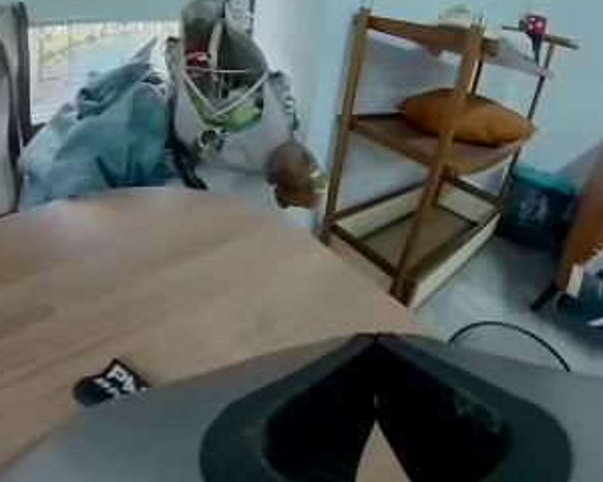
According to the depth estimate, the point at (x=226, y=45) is 0.48 m from the camera.
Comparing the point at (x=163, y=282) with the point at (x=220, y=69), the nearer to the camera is the point at (x=163, y=282).
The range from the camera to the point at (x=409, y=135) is 0.64 m.
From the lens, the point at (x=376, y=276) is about 0.69 m away.
